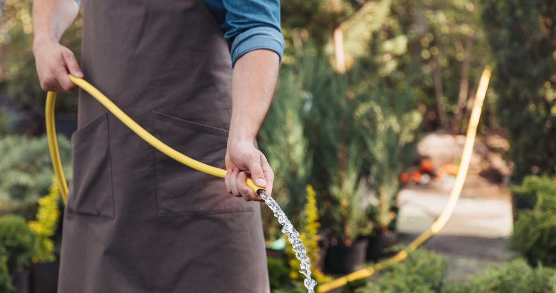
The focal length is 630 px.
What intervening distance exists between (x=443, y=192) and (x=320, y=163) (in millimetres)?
3210

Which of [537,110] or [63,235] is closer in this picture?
[63,235]

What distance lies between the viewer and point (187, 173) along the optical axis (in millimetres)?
1472

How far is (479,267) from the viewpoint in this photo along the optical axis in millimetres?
3830

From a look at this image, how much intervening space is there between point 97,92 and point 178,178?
0.27 metres

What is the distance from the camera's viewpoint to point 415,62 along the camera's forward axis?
28.0 feet

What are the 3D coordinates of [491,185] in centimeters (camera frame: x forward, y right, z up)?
(698, 234, -43)

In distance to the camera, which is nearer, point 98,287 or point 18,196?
point 98,287

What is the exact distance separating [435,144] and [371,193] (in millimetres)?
3937

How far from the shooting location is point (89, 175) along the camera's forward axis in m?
1.52

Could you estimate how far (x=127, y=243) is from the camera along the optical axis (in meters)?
1.47

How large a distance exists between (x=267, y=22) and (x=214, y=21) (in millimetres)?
207

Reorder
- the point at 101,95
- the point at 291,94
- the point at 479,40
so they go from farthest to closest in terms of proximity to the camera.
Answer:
the point at 479,40 > the point at 291,94 > the point at 101,95

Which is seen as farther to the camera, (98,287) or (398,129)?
(398,129)

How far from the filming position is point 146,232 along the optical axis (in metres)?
1.47

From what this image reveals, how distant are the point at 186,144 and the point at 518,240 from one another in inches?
80.0

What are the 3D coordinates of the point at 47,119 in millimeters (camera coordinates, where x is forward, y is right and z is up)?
(1800, -663, 79)

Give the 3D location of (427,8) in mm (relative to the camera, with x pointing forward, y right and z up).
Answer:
(8682, 2034, 1875)

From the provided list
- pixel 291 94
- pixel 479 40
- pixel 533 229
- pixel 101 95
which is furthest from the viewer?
pixel 479 40

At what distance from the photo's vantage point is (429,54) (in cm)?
879

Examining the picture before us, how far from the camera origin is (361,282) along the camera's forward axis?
2.46m

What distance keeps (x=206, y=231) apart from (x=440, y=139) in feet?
21.8

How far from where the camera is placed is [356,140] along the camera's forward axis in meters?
3.72
